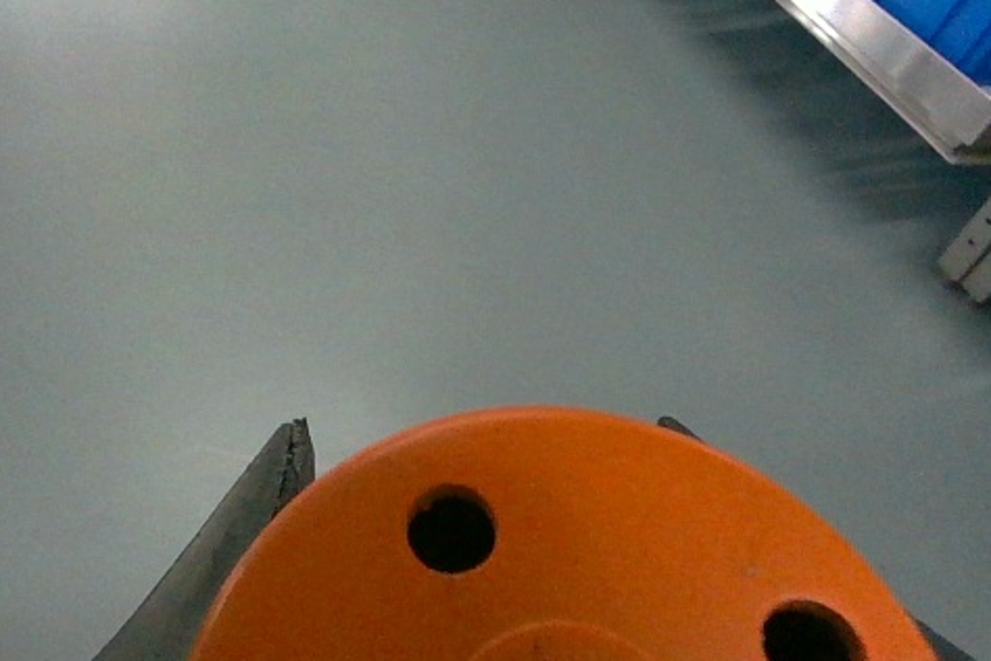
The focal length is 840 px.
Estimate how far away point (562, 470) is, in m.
0.068
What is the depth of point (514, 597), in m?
0.066
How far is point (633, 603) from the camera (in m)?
0.065
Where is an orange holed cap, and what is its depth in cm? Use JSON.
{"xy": [572, 618], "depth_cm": 6.5}
